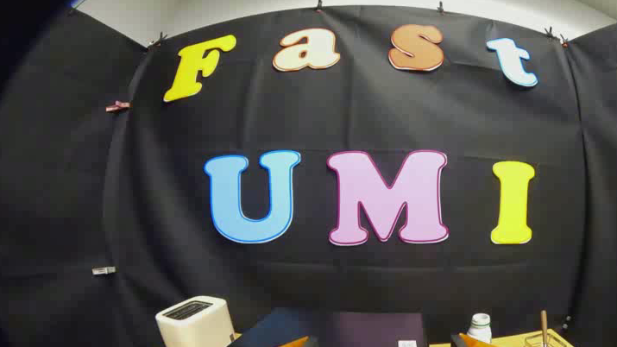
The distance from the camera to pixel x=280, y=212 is 846 mm.
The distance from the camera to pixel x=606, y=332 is 417 mm.
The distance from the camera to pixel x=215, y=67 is 1016 mm.
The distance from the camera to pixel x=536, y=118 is 793 mm.
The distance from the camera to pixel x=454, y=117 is 834 mm.
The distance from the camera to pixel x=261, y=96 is 944 mm.
